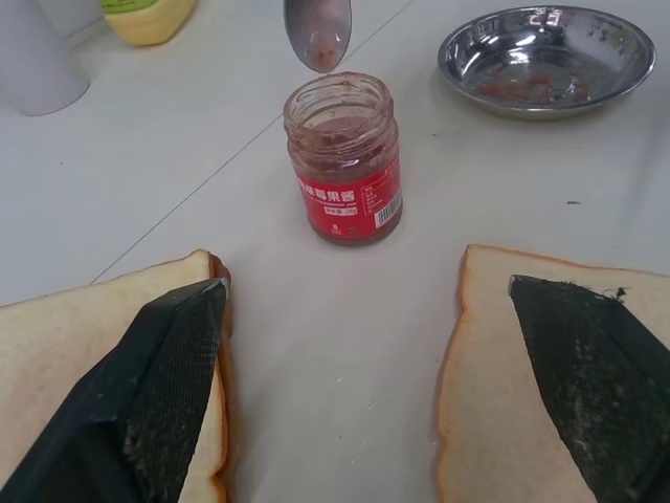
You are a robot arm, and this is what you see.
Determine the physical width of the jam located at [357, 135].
Around 0.053 meters.

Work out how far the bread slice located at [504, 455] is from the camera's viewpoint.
Around 0.163 meters.

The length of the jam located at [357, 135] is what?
Around 0.088 meters.

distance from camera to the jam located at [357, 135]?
Around 0.191 meters.

